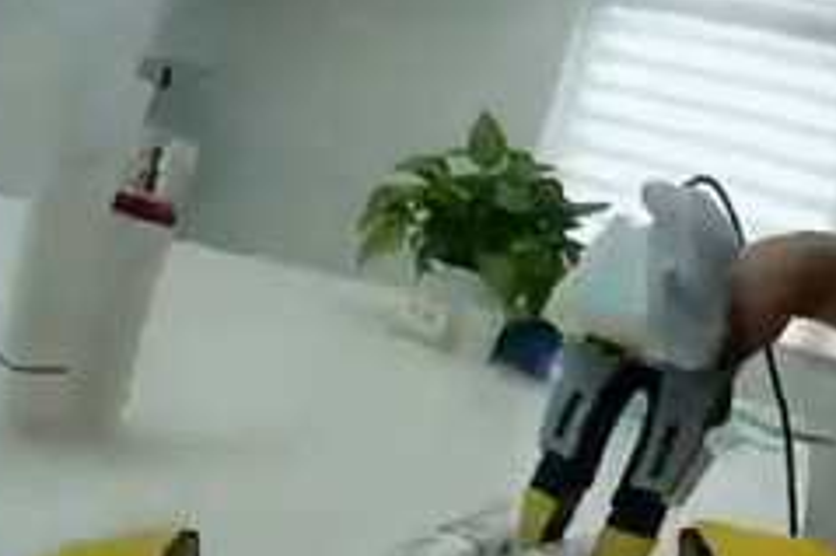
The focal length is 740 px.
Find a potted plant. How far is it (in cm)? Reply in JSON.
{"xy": [484, 218], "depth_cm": 114.5}
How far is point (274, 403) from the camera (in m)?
0.524
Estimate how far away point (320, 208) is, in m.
3.073
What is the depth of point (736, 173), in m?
2.403
